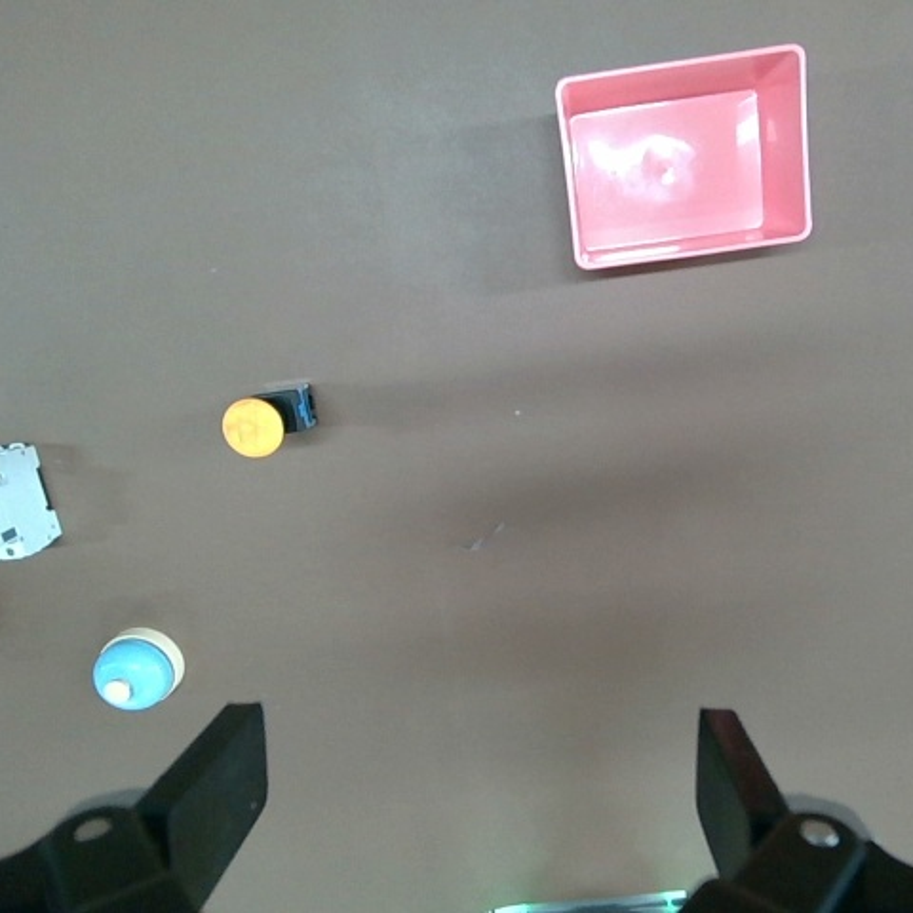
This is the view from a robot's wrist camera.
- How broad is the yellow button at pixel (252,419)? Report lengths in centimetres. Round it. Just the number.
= 4
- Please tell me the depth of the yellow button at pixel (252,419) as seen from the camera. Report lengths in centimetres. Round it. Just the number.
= 47
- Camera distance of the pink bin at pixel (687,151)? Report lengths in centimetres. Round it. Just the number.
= 50
